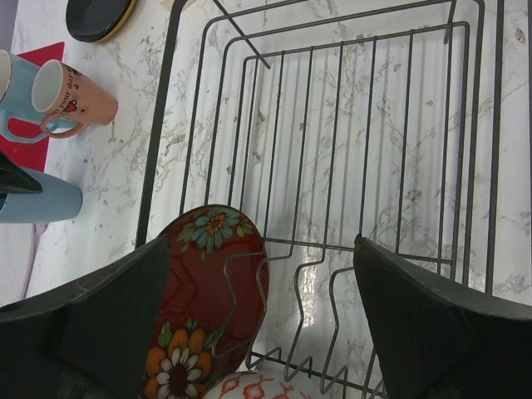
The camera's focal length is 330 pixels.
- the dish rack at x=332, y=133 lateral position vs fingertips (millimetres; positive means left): -70
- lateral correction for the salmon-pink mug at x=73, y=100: left
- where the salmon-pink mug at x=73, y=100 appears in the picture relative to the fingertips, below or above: above
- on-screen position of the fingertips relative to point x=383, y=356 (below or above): above
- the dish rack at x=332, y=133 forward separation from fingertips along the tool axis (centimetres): 18
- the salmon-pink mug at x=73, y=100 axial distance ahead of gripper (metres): 0.28
